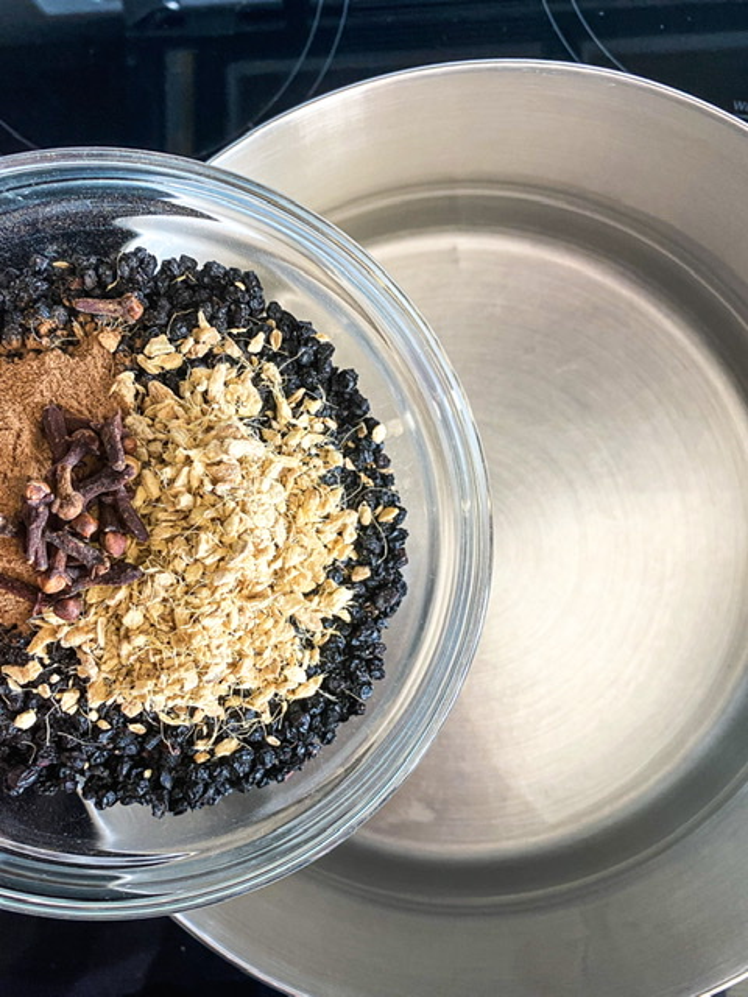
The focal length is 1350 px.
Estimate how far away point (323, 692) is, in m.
0.278
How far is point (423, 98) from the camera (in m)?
0.301
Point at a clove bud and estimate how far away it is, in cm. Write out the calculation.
Position in the image: (112, 307)
Edges: (74, 304), (144, 309)
Span in the image = √((144 − 74)² + (309 − 304)²) = 70 px
Physical span ≈ 1.4 cm
Distance = focal length × physical span ÷ span in the image = 1350 × 1.4 ÷ 70 = 27.0 cm
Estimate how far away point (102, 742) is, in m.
0.274
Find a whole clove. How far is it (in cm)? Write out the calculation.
Position in the image: (66, 474)
Edges: (61, 517), (83, 430)
Span in the image = √((83 − 61)² + (517 − 430)²) = 90 px
Physical span ≈ 1.7 cm
Distance = focal length × physical span ÷ span in the image = 1350 × 1.7 ÷ 90 = 25.5 cm
